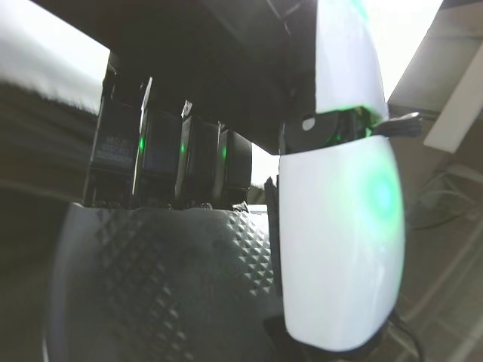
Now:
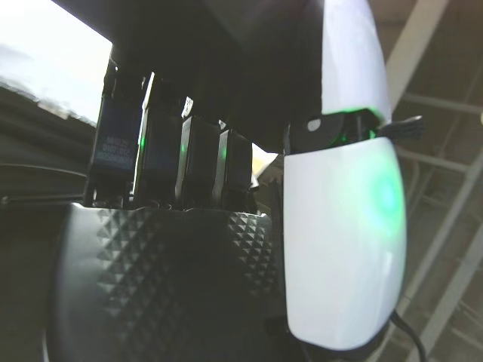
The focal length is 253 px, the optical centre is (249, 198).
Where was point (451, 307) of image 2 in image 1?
out of view
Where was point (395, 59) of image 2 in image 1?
[471, 76]
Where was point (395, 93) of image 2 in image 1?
[468, 112]
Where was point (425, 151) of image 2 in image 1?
out of view
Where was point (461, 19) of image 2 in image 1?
out of view
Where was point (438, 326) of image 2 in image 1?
out of view
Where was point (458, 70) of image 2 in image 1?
out of view
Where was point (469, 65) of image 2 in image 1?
out of view
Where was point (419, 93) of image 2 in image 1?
out of view
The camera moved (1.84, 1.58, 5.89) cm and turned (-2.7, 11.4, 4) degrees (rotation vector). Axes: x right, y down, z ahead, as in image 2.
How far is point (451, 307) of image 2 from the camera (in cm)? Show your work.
Same point in image 1: out of view, so can't triangulate
Depth by eye ~ 193.8 cm
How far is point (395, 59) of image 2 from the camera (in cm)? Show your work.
Same point in image 1: (471, 76)
Lens distortion: too large to triangulate
Depth by eye ~ 185.6 cm
